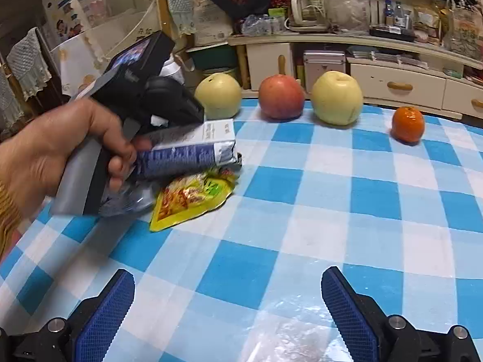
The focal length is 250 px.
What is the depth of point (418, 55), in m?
0.875
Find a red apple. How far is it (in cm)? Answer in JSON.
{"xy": [281, 96], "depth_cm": 34.3}
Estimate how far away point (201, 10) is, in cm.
122.7
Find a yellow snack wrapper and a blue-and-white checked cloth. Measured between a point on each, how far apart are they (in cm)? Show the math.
Yellow snack wrapper: at (191, 194), depth ≈ 25.4 cm
Blue-and-white checked cloth: at (371, 198), depth ≈ 23.1 cm
Offset in the image plane ≈ 18.5 cm
Depth offset = 25.4 - 23.1 = 2.3 cm
Straight-line distance = sqrt(offset in the image plane^2 + depth offset^2) = sqrt(18.5^2 + 2.3^2) = 18.6 cm
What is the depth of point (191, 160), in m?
0.253
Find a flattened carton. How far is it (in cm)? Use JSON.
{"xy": [187, 153], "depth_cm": 25.0}
